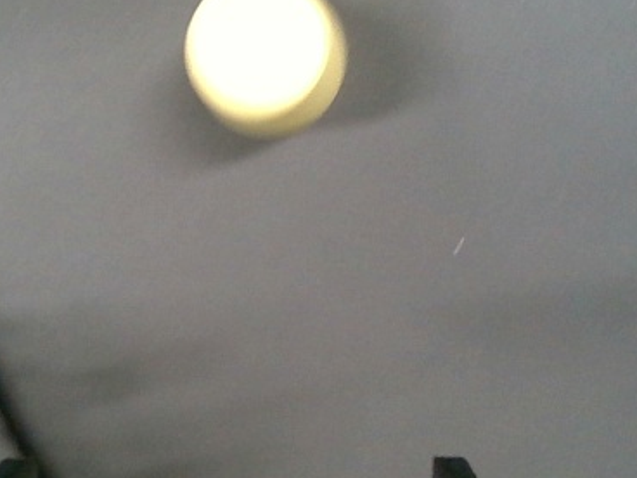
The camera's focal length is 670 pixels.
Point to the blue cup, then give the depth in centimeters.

Can't see any blue cup.

